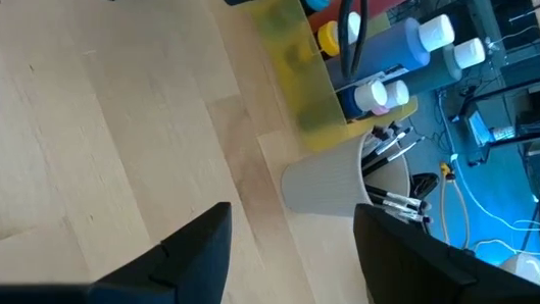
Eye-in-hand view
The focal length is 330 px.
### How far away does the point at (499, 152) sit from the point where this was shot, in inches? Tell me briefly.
From where the picture was taken, the point at (499, 152) is about 144.1 in away.

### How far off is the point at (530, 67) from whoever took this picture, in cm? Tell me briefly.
In camera coordinates, the point at (530, 67) has a depth of 282.6 cm.

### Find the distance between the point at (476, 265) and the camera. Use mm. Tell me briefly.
The camera sees the point at (476, 265) at a depth of 66 mm.

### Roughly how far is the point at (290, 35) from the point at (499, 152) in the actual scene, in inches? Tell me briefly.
The distance separating the point at (290, 35) and the point at (499, 152) is roughly 163.5 in.

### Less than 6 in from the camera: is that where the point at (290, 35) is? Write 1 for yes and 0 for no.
0

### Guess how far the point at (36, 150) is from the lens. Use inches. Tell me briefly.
The estimated depth of the point at (36, 150) from the camera is 8.6 in.

